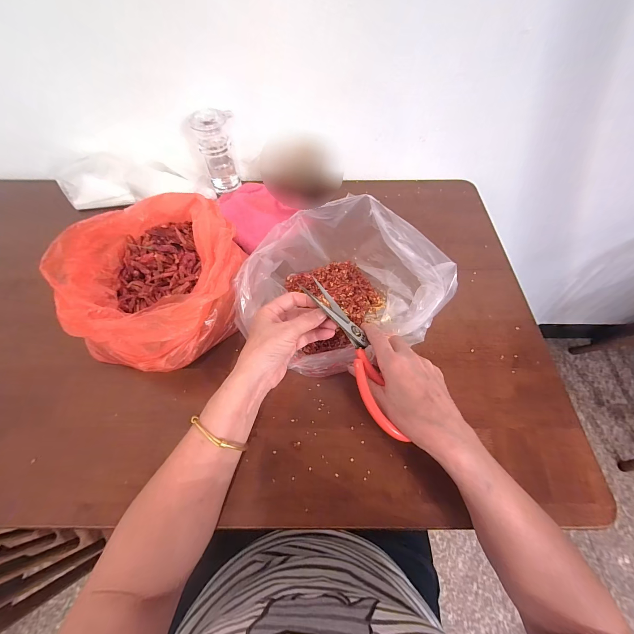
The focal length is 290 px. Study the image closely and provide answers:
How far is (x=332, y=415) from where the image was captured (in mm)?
361

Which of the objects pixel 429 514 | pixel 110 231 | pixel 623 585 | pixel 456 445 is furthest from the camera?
pixel 623 585

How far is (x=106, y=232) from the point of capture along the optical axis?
0.411m

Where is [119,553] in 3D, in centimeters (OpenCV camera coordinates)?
(-16.7, 20.1, 24.2)

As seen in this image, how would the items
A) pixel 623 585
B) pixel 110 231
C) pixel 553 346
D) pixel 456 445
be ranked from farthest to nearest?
1. pixel 553 346
2. pixel 623 585
3. pixel 110 231
4. pixel 456 445

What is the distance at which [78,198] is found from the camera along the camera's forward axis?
543 millimetres

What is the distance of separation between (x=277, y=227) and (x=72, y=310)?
255mm

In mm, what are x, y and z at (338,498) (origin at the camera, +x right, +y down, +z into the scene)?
(24, 202, 316)

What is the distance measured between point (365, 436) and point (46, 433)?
393 millimetres

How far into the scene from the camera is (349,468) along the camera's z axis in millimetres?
329

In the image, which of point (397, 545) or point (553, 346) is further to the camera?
point (553, 346)

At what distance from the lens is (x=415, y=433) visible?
0.868 feet

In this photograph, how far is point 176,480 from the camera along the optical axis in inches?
10.18

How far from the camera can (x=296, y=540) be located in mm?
390

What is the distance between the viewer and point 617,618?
0.236m

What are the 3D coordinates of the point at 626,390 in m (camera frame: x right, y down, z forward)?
(1.261, 0.300, 1.164)

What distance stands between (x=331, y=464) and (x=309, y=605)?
0.396 ft

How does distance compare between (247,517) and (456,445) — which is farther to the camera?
(247,517)

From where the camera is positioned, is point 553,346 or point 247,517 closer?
point 247,517

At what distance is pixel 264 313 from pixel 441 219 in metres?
0.411

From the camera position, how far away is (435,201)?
56.7 centimetres

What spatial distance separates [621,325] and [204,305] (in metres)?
1.661

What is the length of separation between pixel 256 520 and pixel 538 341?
0.439 meters
